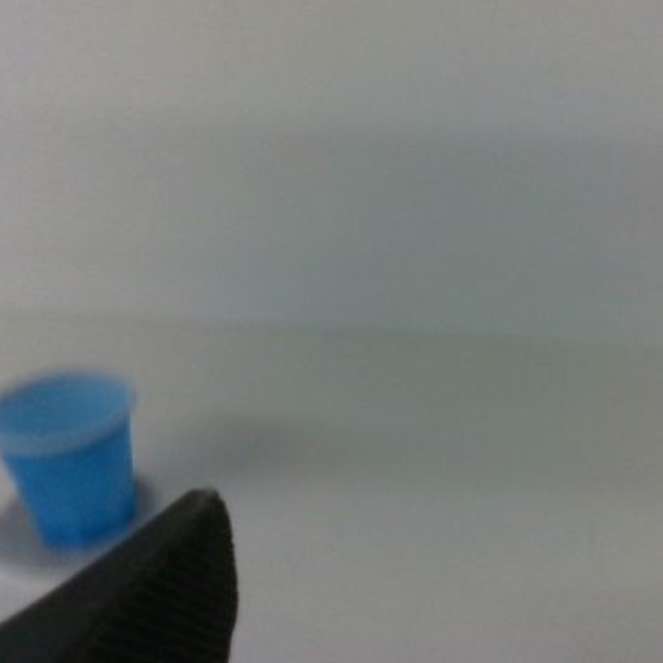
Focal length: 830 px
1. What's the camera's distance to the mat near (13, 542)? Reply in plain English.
Seen from the camera, the mat near (13, 542) lies at a depth of 44.1 cm.
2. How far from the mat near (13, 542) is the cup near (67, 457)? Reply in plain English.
Measured point to point, the cup near (67, 457) and the mat near (13, 542) are 7.9 cm apart.
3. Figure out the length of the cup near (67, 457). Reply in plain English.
The estimate for the length of the cup near (67, 457) is 9.2 cm.
